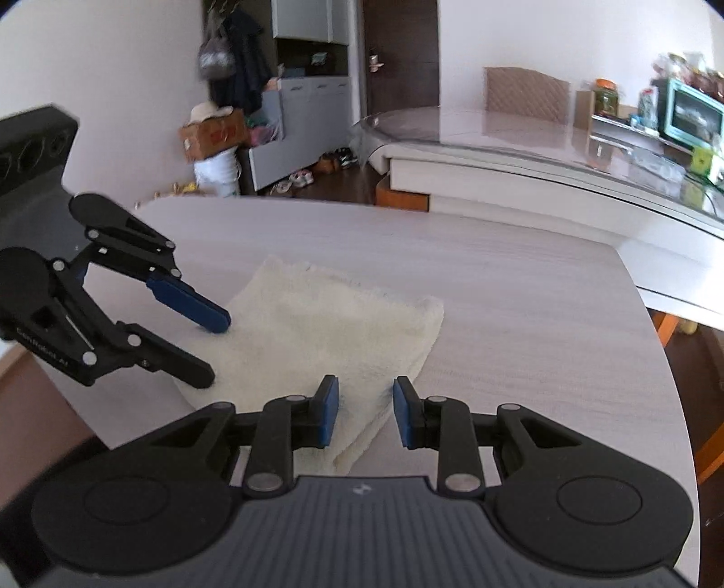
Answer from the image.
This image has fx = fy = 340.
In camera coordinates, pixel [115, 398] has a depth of 17.5 cm.
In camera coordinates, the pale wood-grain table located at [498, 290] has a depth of 25.8 cm.
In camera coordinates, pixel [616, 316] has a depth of 22.0 cm.
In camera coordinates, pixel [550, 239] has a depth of 33.0 cm.
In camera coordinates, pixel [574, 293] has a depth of 24.8 cm.
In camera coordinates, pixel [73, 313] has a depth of 12.2 cm.
